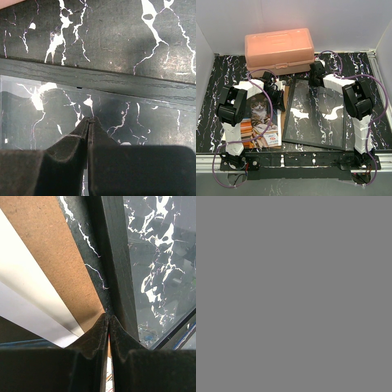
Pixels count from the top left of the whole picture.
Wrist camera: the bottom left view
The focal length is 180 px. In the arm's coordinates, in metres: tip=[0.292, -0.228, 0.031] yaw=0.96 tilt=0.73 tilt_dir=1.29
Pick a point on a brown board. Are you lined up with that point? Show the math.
Brown board: pixel (51, 257)
Where the gripper would land if it went straight down: (99, 309)
Error right in the image ≈ -0.033 m
Error up in the image ≈ 0.060 m
Image right, in the arm's axes = (cos(yaw), sin(yaw)) = (cos(0.96), sin(0.96)) = (0.574, 0.819)
Image up, in the arm's axes = (-sin(yaw), cos(yaw)) = (-0.819, 0.574)
Move = error right × image right + error up × image up = -0.033 × (0.574, 0.819) + 0.060 × (-0.819, 0.574) = (-0.068, 0.007) m
New position = tip + move = (0.292, -0.228) + (-0.068, 0.007) = (0.224, -0.221) m
Length of the move = √((-0.068)² + 0.007²) = 0.068 m
Lined up (within 0.02 m)? 0.068 ≥ 0.02, so no
